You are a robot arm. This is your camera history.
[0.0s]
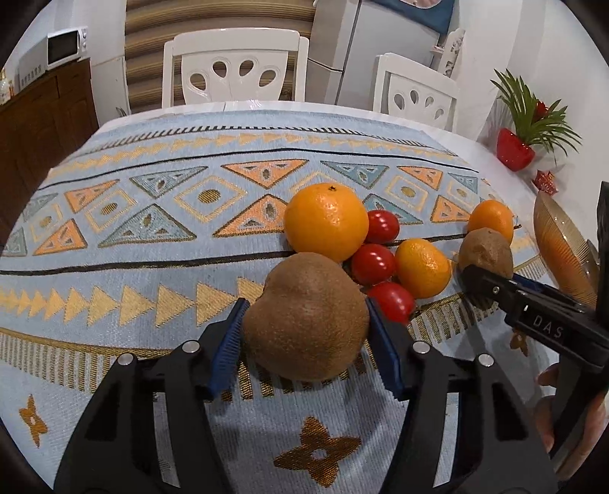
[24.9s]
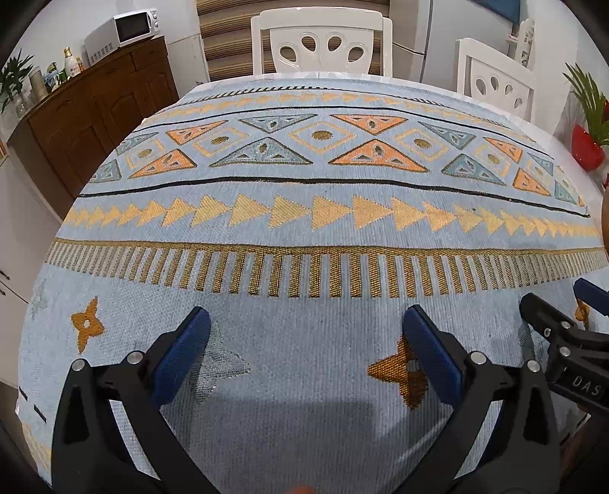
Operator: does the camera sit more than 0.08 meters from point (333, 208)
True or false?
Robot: true
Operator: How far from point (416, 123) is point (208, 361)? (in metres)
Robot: 0.286 meters
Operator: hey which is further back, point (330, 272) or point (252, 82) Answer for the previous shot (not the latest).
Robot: point (252, 82)
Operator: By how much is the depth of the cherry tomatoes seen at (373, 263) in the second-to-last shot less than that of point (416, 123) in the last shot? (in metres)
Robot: 0.076 meters
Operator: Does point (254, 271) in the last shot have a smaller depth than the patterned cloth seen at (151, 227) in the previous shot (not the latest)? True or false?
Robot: true
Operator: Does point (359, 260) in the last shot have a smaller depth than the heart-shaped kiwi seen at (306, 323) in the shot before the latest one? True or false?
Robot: false
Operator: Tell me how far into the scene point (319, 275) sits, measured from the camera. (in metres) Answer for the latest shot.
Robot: 0.124 meters
